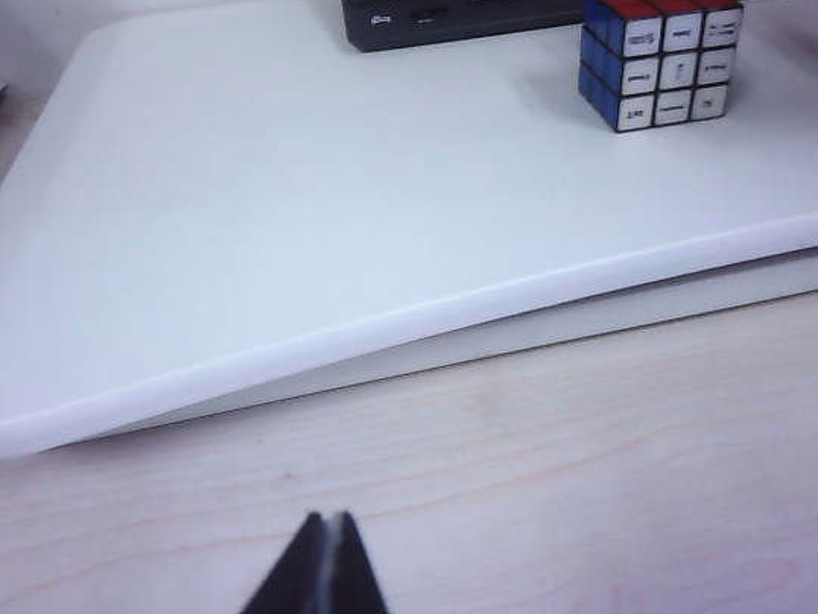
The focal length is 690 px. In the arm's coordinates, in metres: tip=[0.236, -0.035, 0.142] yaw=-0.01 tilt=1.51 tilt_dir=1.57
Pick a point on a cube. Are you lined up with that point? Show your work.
Cube: pixel (659, 55)
Spot straight below the gripper: below the picture
Gap right in the picture ≈ 0.128 m
Gap up in the picture ≈ 0.273 m
Picture right, in the arm's axes = (cos(yaw), sin(yaw)) = (cos(-0.01), sin(-0.01)) = (1.000, -0.010)
Picture up, in the arm's axes = (-sin(yaw), cos(yaw)) = (0.010, 1.000)
Move = gap right · picture right + gap up · picture up = 0.128 · (1.000, -0.010) + 0.273 · (0.010, 1.000) = (0.131, 0.272) m
Target = tip + move = (0.236, -0.035) + (0.131, 0.272) = (0.367, 0.237) m
Length of the move = √(0.131² + 0.272²) = 0.302 m
Lined up (within 0.02 m)? 0.302 ≥ 0.02, so no
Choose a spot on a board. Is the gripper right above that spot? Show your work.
Board: pixel (280, 218)
Spot straight below the gripper: below the picture
Gap right in the picture ≈ -0.057 m
Gap up in the picture ≈ 0.220 m
Picture right, in the arm's axes = (cos(yaw), sin(yaw)) = (cos(-0.01), sin(-0.01)) = (1.000, -0.010)
Picture up, in the arm's axes = (-sin(yaw), cos(yaw)) = (0.010, 1.000)
Move = gap right · picture right + gap up · picture up = -0.057 · (1.000, -0.010) + 0.220 · (0.010, 1.000) = (-0.055, 0.221) m
Target = tip + move = (0.236, -0.035) + (-0.055, 0.221) = (0.181, 0.186) m
Length of the move = √((-0.055)² + 0.221²) = 0.228 m
Lined up (within 0.02 m)? 0.228 ≥ 0.02, so no
